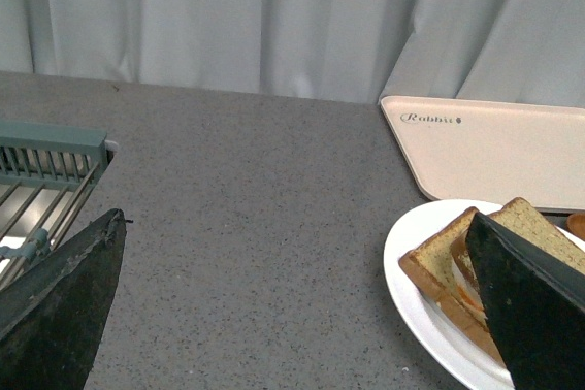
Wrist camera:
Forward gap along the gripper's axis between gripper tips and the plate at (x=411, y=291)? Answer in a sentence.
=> The gripper's remaining advance to be level with the plate at (x=411, y=291) is 16.5 centimeters.
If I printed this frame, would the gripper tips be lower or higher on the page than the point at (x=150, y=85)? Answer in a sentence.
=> In the frame, the gripper tips appear lower than the point at (x=150, y=85).
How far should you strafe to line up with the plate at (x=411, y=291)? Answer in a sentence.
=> To line the gripper up with the plate at (x=411, y=291), it needs to move 12.5 centimeters right.
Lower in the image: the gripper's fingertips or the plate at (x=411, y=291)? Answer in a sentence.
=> The plate at (x=411, y=291) is lower in the image.
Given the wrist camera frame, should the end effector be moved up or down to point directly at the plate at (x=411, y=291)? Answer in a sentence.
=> Judging by the wrist camera, the tool tip reaches alignment with the plate at (x=411, y=291) by moving down.
